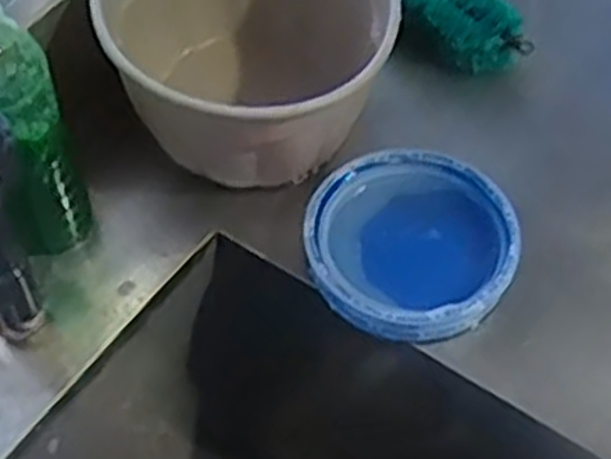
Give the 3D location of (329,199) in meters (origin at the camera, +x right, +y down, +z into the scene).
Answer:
(0.014, -0.017, 0.568)

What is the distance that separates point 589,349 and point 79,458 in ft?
1.01

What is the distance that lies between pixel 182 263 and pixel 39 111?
13.0cm

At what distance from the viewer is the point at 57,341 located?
573 millimetres

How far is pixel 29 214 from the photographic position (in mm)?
551

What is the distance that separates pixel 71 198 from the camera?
0.57 m

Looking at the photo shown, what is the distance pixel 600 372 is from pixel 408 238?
5.34 inches

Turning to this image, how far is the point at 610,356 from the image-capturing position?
54.1 cm

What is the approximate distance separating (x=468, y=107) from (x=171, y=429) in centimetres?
30.0

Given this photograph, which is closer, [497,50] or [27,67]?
[27,67]

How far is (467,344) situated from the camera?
542 millimetres

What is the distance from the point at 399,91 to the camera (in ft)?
2.24

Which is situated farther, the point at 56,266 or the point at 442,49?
the point at 442,49

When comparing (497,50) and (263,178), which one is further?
(497,50)

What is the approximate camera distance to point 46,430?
21.05 inches

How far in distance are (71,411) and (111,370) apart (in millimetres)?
34

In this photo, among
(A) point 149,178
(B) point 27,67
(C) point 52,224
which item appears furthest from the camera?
(A) point 149,178

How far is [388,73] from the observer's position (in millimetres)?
682

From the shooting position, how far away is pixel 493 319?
1.838ft

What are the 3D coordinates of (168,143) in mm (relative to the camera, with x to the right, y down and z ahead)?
(-81, -51, 590)

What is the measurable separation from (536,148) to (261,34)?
0.20 m

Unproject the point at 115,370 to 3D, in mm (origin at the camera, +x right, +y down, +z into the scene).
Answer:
(-111, 83, 575)

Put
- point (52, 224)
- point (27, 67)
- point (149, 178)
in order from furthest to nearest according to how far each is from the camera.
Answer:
point (149, 178) > point (52, 224) > point (27, 67)
